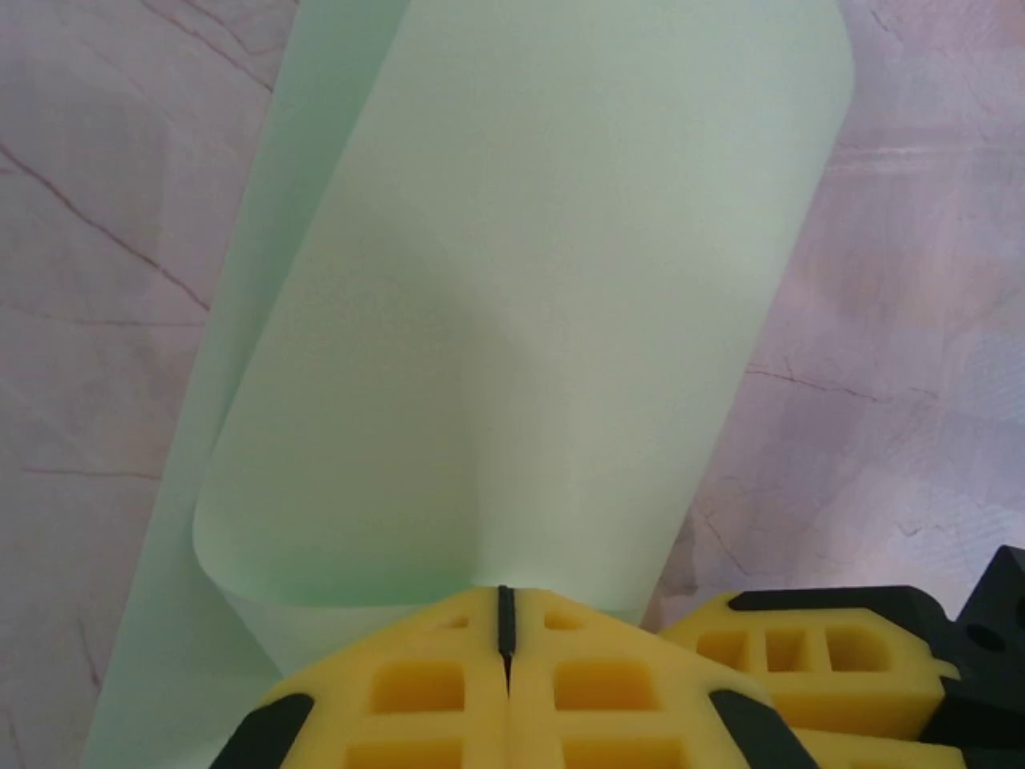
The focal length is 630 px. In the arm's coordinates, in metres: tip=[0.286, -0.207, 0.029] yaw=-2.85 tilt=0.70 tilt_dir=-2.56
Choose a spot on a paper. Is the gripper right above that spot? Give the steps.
Paper: pixel (486, 391)
Where the gripper would land: (459, 586)
Gap right in the image ≈ 0.005 m
Gap up in the image ≈ 0.032 m
Image right, in the arm's axes = (cos(yaw), sin(yaw)) = (cos(-2.85), sin(-2.85)) = (-0.958, -0.287)
Image up, in the arm's axes = (-sin(yaw), cos(yaw)) = (0.287, -0.958)
Move = gap right × image right + gap up × image up = 0.005 × (-0.958, -0.287) + 0.032 × (0.287, -0.958) = (0.004, -0.032) m
Goal = tip + move = (0.286, -0.207) + (0.004, -0.032) = (0.290, -0.239) m
Distance to move = √(0.004² + (-0.032)²) = 0.032 m
Lined up (within 0.02 m)? 0.032 ≥ 0.02, so no
